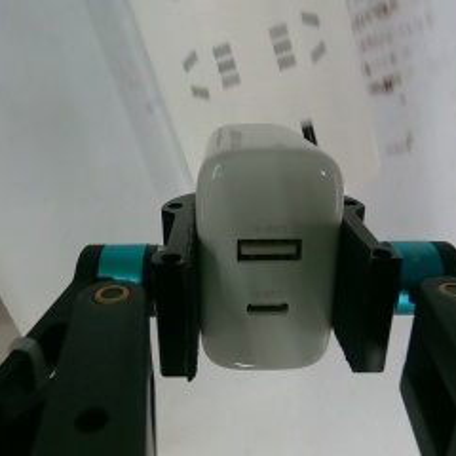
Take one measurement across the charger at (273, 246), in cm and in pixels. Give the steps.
Actual size ≈ 3.1 cm
Edge pixels: (200, 246), (337, 246)
Size in pixels = 337 − 200 = 137 px
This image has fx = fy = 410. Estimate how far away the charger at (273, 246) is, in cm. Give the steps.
Depth = focal length × actual size ÷ size in pixels = 410 × 3.1 ÷ 137 = 9.3 cm
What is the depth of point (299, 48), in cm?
17.6
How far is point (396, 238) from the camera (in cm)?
23.3
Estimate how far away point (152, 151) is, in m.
0.217
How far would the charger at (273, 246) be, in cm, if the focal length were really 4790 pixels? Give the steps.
Depth = focal length × actual size ÷ size in pixels = 4790 × 3.1 ÷ 137 = 108.4 cm
